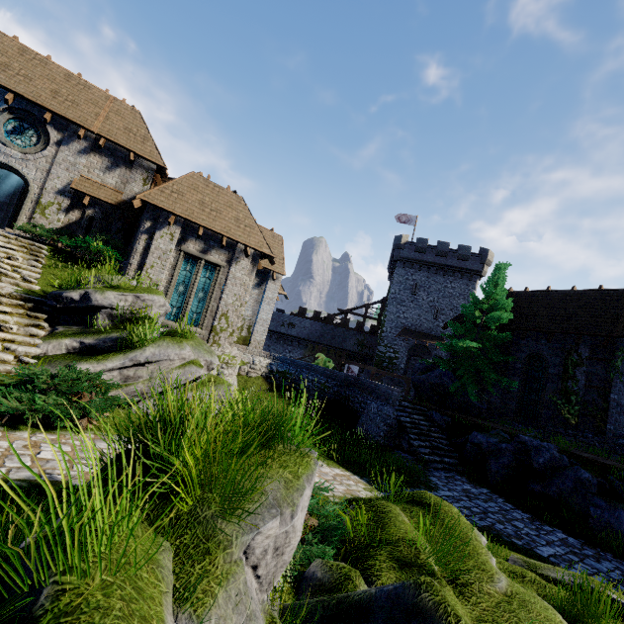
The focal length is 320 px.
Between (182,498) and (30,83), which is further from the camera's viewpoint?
(30,83)

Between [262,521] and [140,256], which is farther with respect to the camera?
[140,256]

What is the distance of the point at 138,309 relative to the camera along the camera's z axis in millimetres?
10177

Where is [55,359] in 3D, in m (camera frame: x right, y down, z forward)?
(-6.30, 1.17, 7.78)

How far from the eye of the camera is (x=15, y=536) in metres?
2.77

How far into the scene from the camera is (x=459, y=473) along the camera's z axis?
12.9 m

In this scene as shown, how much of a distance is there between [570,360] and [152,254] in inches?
881

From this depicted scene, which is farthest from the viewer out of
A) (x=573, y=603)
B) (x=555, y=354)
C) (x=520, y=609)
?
(x=555, y=354)

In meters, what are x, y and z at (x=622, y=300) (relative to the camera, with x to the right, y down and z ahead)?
(16.98, -0.65, 17.34)

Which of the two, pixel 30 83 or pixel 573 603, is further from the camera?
pixel 30 83

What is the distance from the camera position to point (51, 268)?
12.1 m

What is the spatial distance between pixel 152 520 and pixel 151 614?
0.98 meters

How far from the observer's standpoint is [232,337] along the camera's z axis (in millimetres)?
17151

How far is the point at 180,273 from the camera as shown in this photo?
1568 centimetres

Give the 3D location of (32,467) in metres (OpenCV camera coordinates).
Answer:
(-4.03, 2.23, 4.55)

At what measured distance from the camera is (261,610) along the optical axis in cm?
255

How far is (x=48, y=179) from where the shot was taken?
48.5 feet

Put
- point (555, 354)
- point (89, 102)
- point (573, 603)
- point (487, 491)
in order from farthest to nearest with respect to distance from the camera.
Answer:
point (555, 354)
point (89, 102)
point (487, 491)
point (573, 603)

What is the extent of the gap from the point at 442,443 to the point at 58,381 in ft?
46.9

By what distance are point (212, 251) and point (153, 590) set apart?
52.1 ft

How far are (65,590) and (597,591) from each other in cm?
669

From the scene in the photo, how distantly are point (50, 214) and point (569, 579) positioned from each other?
2114 centimetres

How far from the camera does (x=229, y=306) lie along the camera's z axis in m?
16.8
